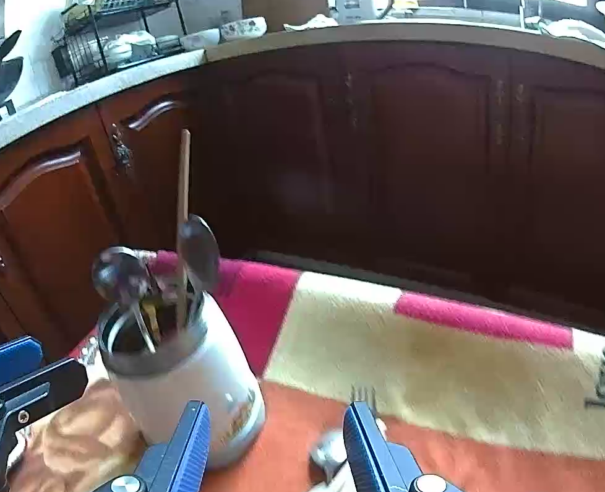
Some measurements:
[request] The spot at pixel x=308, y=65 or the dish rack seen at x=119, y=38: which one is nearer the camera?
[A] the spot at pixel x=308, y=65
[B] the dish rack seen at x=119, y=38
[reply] A
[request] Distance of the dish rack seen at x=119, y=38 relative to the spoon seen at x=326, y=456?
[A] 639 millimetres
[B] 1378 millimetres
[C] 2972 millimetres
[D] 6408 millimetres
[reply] B
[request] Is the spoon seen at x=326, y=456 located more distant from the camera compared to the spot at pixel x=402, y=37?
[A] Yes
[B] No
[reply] B
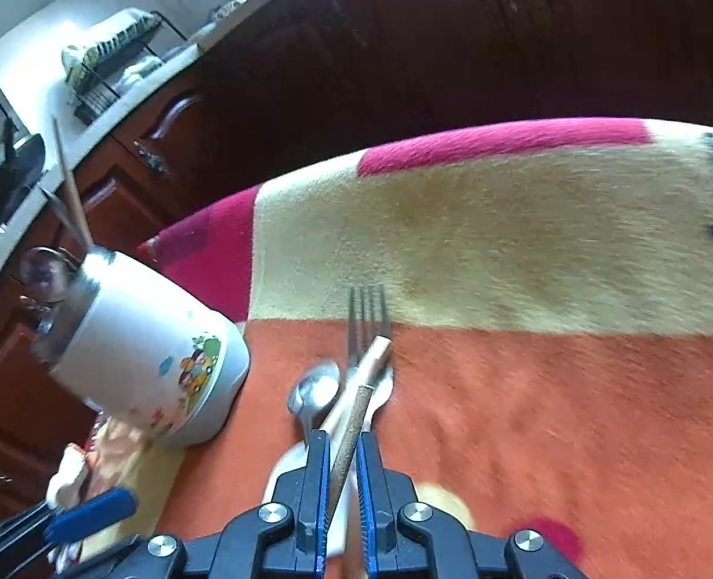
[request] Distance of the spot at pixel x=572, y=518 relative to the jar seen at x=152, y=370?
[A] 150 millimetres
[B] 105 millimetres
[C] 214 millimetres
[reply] C
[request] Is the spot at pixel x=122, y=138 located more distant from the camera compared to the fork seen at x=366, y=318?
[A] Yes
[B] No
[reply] A
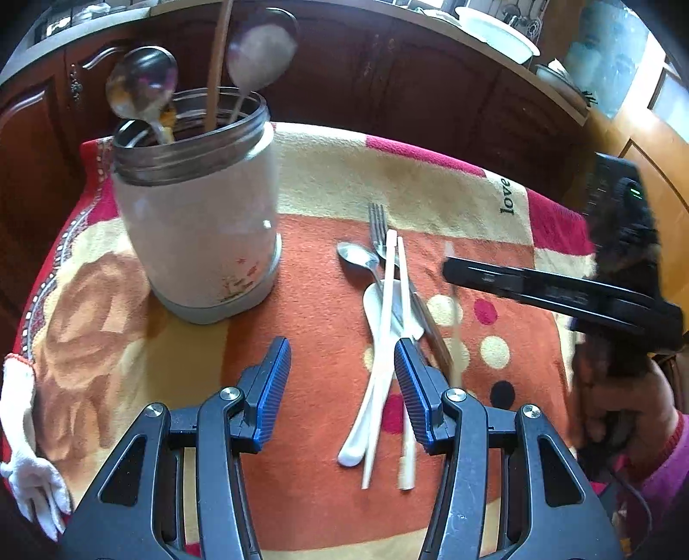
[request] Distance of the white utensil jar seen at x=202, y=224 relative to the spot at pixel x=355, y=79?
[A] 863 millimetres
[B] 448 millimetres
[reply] A
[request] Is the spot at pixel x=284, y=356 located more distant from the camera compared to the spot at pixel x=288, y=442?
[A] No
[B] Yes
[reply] A
